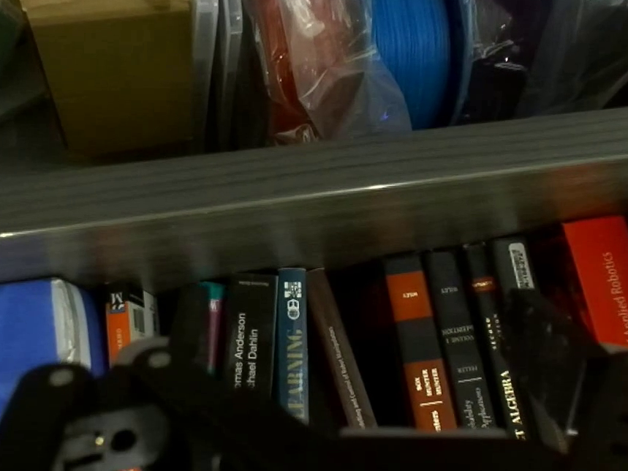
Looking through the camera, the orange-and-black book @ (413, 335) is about 15.7 in away.
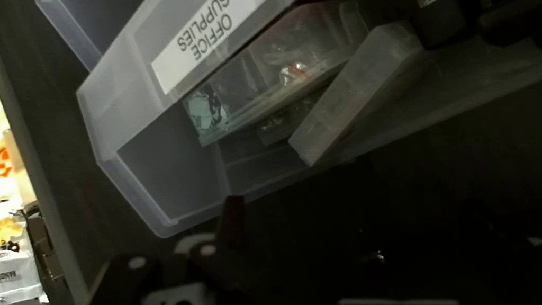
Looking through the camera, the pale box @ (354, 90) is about 8.8 in away.
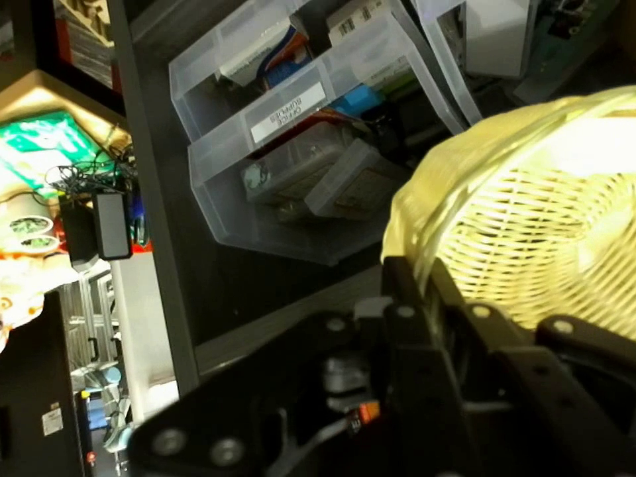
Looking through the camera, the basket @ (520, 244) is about 9.2 in away.
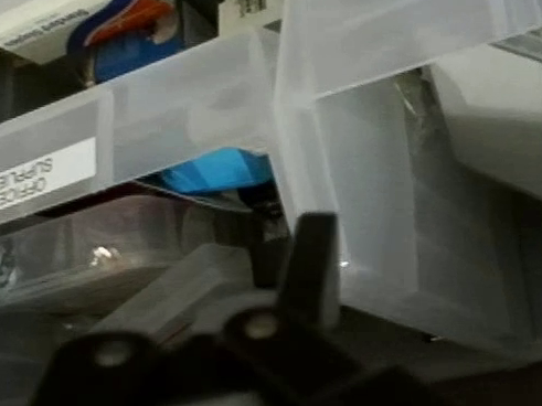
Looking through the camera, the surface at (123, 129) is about 14.7 in away.
